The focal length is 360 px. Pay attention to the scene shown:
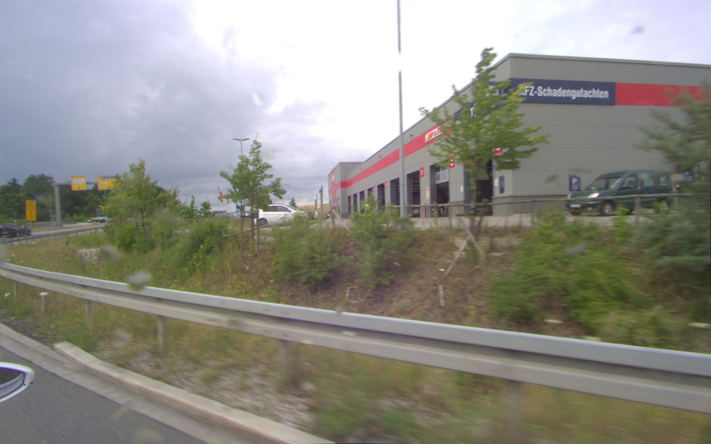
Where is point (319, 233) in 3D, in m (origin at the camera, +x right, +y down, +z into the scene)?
(-1.25, 0.14, 12.27)

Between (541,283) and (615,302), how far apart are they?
1.42 metres

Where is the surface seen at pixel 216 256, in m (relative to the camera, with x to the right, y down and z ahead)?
(-5.57, 1.06, 14.49)

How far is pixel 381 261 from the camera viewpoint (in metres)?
10.2

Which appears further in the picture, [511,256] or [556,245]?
[511,256]

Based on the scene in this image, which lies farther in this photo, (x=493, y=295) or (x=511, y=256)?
(x=511, y=256)

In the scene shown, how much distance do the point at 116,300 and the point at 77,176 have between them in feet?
211

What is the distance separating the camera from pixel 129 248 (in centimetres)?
2303

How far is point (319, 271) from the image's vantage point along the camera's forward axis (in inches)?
435

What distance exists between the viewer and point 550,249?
25.8 feet

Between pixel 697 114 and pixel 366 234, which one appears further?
pixel 366 234

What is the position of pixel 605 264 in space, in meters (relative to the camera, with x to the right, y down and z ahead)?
(4.50, 0.62, 6.56)

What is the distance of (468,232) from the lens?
31.7 ft

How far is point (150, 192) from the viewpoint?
21289mm

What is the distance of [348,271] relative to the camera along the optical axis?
37.4ft

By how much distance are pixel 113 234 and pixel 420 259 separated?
26.4m

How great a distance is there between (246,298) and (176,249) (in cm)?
634

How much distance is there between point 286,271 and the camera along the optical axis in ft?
38.9

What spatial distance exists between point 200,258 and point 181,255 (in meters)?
1.21

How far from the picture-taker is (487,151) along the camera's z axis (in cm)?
886

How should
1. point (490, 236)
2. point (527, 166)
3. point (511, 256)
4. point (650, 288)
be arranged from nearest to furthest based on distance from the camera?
point (650, 288), point (511, 256), point (490, 236), point (527, 166)

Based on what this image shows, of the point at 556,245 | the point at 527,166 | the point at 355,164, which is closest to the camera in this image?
the point at 556,245

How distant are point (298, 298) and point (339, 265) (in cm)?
175
